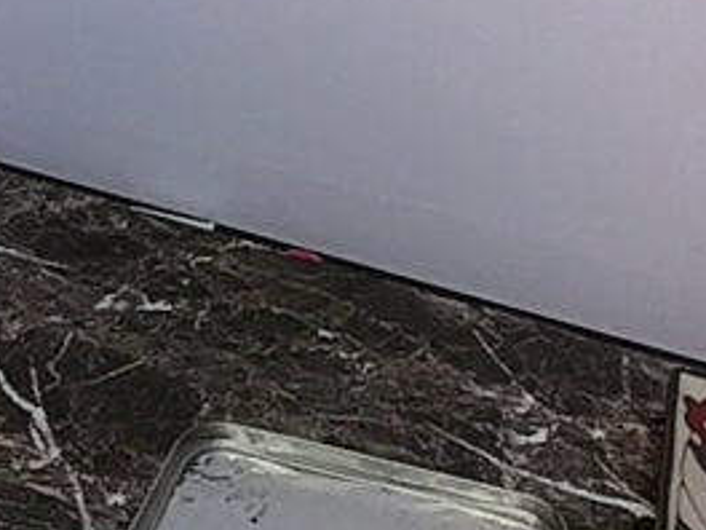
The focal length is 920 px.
Query: Would point (156, 41) be more than 0.22 m from the camera in this shot?
Result: yes
Query: Do you think point (546, 263) or point (597, 523) is closer to the camera?
Result: point (597, 523)
Query: Estimate the real-world distance between point (335, 394) and point (685, 97). Report lengths in m. Digits only.
Result: 0.257
Query: Distance of point (597, 523) relative to point (12, 309) (m)? Digits only.
Result: 0.329
Query: Please verify whether the lens is less than 0.2 m from point (335, 394).
Result: no
Query: Could you tell me how far apart point (546, 263) and point (680, 247) really are (m)? Digits only.
Result: 0.085
